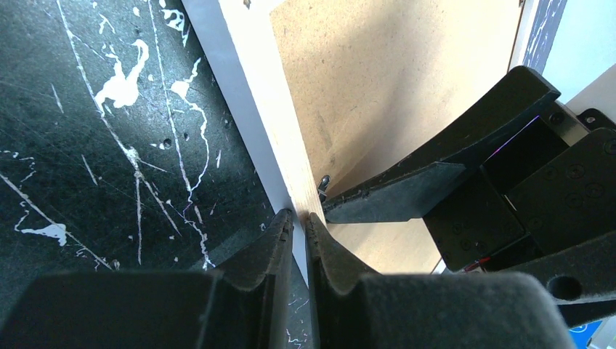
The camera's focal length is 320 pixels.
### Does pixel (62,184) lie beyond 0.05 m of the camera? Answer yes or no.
Yes.

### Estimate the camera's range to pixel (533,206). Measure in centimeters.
Pixel (533,206) sits about 14.5 cm away.

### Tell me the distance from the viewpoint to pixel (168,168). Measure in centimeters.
Looks like 11.1 cm.

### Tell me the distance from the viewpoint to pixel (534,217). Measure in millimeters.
It's roughly 145 mm from the lens.

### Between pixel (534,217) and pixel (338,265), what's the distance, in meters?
About 0.117 m.

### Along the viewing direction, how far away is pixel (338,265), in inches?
About 3.3 in.

